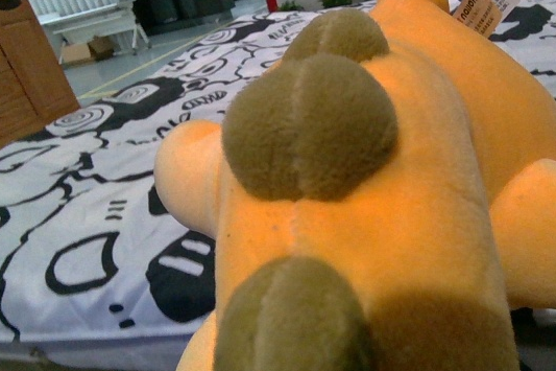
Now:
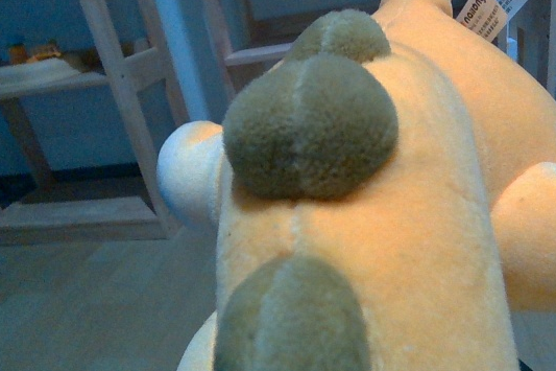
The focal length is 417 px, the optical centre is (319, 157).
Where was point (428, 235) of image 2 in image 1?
moved
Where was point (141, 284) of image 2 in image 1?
hidden
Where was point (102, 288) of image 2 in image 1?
hidden
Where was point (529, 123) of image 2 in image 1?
moved
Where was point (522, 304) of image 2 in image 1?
moved
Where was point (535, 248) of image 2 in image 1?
moved
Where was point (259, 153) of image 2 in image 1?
moved
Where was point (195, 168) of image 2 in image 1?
moved
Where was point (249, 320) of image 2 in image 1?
on the gripper
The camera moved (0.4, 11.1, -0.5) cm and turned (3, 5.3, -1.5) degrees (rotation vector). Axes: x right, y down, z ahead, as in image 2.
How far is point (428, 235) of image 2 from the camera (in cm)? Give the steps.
Match in image 1: it moved, so can't triangulate
Estimated depth: about 6.6 cm
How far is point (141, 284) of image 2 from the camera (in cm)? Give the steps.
Match in image 1: hidden, so can't triangulate
Estimated depth: about 99.2 cm
